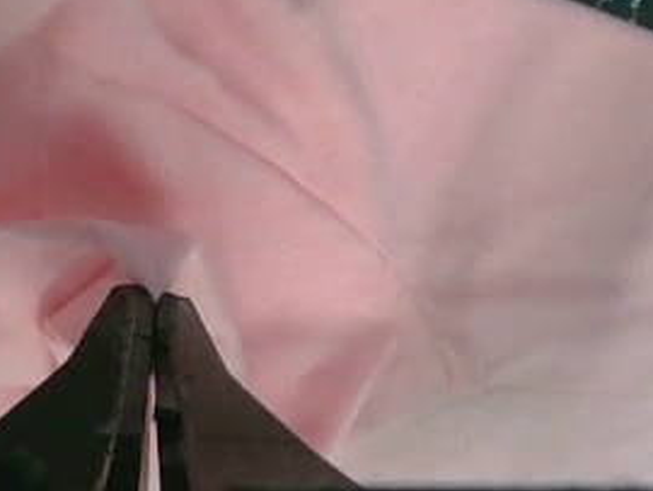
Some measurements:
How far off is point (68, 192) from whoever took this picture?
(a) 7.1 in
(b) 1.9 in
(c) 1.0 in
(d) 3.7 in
a

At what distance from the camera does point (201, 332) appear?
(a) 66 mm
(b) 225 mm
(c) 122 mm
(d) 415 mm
c

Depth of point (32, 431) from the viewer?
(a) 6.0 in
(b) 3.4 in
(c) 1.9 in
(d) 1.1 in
b

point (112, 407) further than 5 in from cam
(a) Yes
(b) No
b

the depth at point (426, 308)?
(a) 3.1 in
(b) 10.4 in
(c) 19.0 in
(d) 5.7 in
b

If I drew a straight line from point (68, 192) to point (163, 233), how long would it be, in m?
0.022 m

